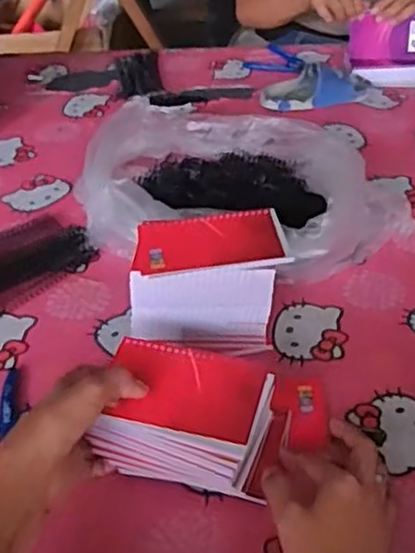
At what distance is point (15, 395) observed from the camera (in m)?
0.674

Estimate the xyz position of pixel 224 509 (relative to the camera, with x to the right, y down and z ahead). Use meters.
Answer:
(0.014, 0.184, 0.573)

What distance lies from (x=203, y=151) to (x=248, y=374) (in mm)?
407

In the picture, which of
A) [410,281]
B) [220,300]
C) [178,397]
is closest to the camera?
[178,397]

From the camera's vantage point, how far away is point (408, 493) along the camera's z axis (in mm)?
565

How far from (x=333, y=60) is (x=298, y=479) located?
0.910 metres

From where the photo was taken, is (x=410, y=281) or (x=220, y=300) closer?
(x=220, y=300)

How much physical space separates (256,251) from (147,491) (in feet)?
0.743

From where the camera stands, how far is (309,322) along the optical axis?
72.2 cm

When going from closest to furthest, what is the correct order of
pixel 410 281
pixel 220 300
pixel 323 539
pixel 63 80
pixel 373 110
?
pixel 323 539 → pixel 220 300 → pixel 410 281 → pixel 373 110 → pixel 63 80

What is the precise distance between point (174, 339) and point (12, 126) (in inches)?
22.97

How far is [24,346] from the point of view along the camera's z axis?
2.409 feet

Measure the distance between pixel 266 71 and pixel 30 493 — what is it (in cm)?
91.0

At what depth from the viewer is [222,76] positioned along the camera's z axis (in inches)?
47.56

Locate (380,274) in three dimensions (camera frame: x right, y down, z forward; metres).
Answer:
(0.193, -0.002, 0.769)

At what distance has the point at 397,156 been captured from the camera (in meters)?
0.961

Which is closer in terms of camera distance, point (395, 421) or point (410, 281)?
point (395, 421)

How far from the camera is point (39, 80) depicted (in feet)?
4.057

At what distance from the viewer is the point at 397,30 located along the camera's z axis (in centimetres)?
112.7

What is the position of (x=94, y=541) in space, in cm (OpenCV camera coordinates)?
(-8.5, 20.1, 56.2)

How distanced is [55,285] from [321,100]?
0.512 m

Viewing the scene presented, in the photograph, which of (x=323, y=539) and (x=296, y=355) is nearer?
(x=323, y=539)

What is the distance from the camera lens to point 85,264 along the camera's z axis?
2.704 ft
